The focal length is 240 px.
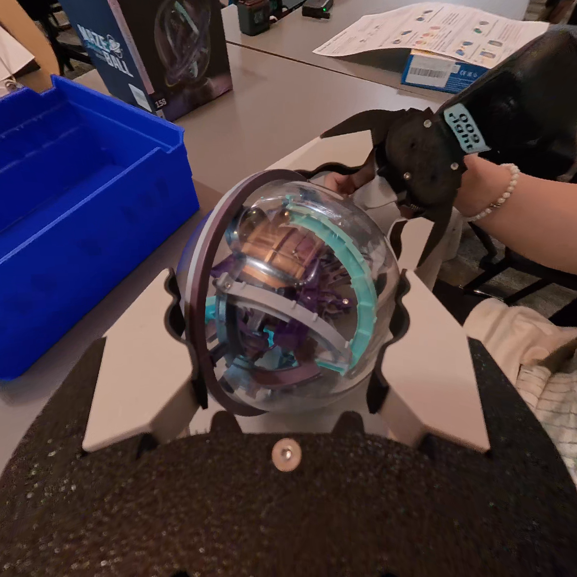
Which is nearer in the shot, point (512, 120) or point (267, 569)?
point (267, 569)

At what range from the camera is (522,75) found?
0.378 feet

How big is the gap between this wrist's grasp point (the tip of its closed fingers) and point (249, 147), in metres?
0.331

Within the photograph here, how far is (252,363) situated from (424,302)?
0.082 metres

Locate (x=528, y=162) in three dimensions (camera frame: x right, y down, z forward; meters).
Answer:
(0.758, -0.397, 0.764)

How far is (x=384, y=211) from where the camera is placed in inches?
13.13

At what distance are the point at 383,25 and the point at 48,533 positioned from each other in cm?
90.8

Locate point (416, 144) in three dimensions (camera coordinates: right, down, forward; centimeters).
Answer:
(10.1, -11.4, 19.1)

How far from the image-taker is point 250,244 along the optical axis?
0.393 ft

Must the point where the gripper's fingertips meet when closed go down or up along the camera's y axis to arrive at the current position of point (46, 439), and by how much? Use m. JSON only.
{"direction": "down", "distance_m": 0.049}

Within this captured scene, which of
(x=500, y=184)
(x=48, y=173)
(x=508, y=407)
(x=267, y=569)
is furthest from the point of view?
(x=48, y=173)

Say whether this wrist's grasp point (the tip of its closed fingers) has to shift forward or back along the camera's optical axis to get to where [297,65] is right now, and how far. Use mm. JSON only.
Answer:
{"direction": "forward", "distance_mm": 380}

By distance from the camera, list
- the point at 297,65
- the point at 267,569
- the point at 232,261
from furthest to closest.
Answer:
the point at 297,65 > the point at 232,261 > the point at 267,569

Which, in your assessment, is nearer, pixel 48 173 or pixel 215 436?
pixel 215 436

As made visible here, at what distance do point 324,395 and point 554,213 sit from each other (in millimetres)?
296

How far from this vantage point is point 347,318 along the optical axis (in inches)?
4.87

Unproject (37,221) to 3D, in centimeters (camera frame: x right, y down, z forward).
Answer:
(-32.9, -8.8, 31.6)

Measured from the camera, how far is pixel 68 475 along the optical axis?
5.0 cm

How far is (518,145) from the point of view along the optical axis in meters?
0.144

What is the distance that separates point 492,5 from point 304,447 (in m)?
1.275

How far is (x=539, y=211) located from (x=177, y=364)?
34.4 centimetres

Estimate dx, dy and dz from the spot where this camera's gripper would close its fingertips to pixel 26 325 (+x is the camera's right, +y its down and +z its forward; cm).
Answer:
(-22.7, 4.6, 5.7)

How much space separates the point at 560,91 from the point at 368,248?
0.112 m

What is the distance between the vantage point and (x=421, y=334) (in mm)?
85

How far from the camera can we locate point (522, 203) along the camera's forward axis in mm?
242

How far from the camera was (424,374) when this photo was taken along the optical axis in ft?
0.234

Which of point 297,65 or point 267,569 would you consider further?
point 297,65
